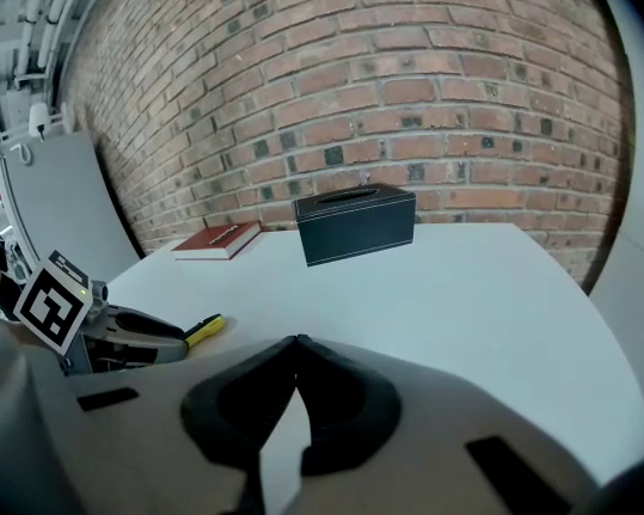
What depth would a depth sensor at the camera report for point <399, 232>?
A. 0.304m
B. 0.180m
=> A
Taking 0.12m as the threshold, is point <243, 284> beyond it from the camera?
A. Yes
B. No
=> A
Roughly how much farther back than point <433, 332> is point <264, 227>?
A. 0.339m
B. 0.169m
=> A
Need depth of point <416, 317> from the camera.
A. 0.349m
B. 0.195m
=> B
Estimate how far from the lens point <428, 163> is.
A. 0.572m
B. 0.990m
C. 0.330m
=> C
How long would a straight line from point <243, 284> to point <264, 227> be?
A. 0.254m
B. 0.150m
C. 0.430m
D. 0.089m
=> A
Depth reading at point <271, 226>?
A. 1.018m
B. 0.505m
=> B
